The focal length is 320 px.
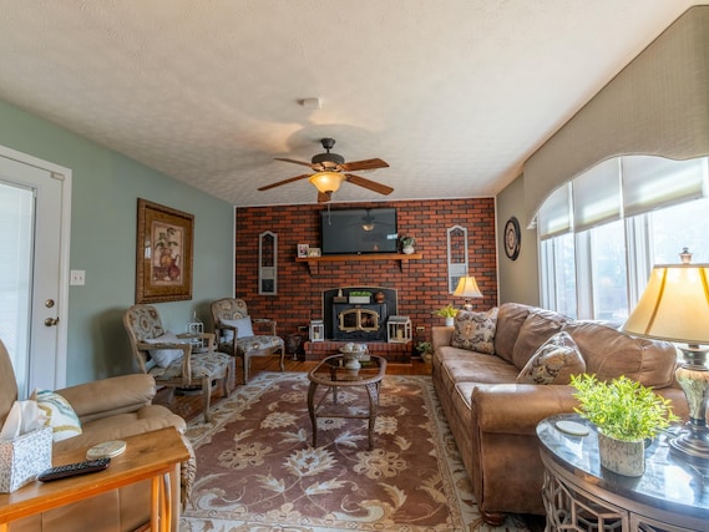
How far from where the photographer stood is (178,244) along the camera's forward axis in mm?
3952

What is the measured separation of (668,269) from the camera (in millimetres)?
1167

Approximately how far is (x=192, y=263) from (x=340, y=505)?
3458mm

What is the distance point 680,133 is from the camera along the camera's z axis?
1.51 meters

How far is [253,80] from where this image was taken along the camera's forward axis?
194cm

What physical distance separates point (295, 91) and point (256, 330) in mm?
3959

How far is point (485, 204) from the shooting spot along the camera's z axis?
193 inches

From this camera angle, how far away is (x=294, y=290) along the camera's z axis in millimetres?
5248

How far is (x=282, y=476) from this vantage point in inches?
77.8

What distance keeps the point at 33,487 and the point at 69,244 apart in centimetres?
234

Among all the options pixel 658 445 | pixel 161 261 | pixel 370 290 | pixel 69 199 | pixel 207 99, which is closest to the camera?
pixel 658 445

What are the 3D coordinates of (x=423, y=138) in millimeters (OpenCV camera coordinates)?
(593, -1097, 2786)

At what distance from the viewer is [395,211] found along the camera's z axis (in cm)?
498

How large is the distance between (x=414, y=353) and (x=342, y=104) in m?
3.75

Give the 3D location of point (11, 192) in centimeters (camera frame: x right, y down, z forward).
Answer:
(-240, -51, 226)

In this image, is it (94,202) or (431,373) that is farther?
(431,373)

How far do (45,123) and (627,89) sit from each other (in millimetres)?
3957

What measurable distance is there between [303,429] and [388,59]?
2.63 m

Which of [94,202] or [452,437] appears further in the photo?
[94,202]

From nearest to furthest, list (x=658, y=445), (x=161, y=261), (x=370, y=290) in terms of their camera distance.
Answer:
(x=658, y=445) < (x=161, y=261) < (x=370, y=290)

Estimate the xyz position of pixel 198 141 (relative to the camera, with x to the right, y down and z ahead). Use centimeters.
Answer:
(-136, -109, 282)

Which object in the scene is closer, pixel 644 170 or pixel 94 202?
pixel 644 170

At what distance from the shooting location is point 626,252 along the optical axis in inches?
88.4
